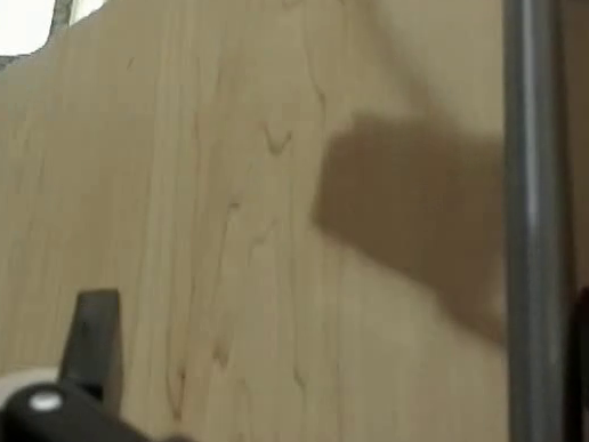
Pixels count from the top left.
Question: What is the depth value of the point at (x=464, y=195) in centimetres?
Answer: around 20.4 cm

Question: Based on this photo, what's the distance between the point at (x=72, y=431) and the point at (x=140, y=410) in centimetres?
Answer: around 16.7 cm

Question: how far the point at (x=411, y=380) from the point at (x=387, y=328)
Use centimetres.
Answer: around 1.5 cm

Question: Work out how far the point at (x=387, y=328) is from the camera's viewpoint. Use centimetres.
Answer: around 20.7 cm

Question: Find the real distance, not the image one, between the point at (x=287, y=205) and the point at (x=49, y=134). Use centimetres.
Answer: around 17.8 cm

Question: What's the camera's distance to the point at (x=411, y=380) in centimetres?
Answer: around 19.8 cm

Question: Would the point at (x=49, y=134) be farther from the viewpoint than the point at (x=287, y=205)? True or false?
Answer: true

